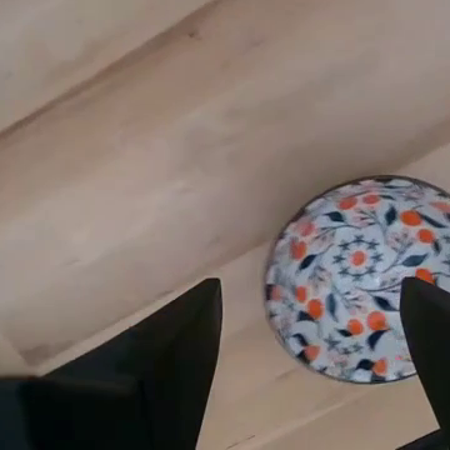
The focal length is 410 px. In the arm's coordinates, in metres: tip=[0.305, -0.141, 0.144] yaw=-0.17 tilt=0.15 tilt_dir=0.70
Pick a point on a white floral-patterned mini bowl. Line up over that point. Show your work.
White floral-patterned mini bowl: at (384, 230)
Where the gripper would land: (272, 203)
Error right in the image ~ 0.069 m
Error up in the image ~ -0.016 m
Image right, in the arm's axes = (cos(yaw), sin(yaw)) = (cos(-0.17), sin(-0.17)) = (0.986, -0.169)
Image up, in the arm's axes = (-sin(yaw), cos(yaw)) = (0.169, 0.986)
Move = error right * image right + error up * image up = 0.069 * (0.986, -0.169) + (-0.016) * (0.169, 0.986) = (0.065, -0.027) m
Goal = tip + move = (0.305, -0.141) + (0.065, -0.027) = (0.370, -0.168) m
Distance to move = sqrt(0.065**2 + (-0.027)**2) = 0.070 m
Lined up before the move (within 0.02 m)? 0.070 >= 0.02, so no
